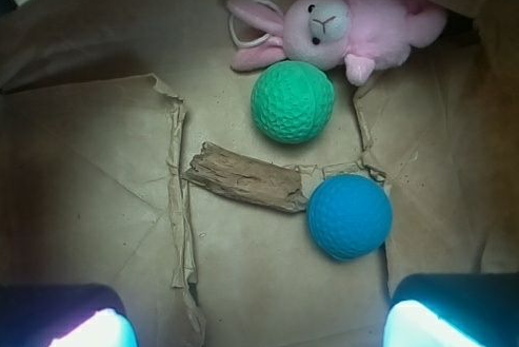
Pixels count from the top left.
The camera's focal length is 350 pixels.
Which way, up or down in the image, would the pink toy rabbit have to slide to end up at the blue ball located at (x=348, y=217)? down
Is the green ball located at (x=293, y=102) located up or down from the pink toy rabbit, as seen in the picture? down
Is the blue ball located at (x=348, y=217) skinnier than 1.9 centimetres? nope
